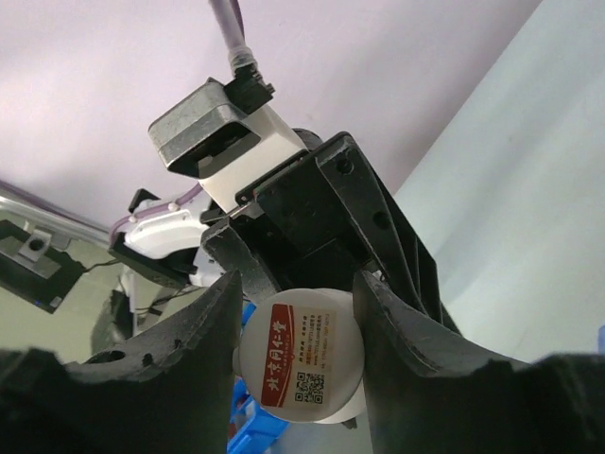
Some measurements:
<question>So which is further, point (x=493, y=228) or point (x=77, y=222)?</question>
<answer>Point (x=77, y=222).</answer>
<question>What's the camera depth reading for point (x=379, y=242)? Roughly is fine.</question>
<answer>Depth: 20 cm.</answer>
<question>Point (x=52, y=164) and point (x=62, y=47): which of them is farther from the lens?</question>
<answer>Point (x=52, y=164), I'd say.</answer>
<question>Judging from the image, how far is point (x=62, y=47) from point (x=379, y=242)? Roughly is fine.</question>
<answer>approx 71 cm</answer>
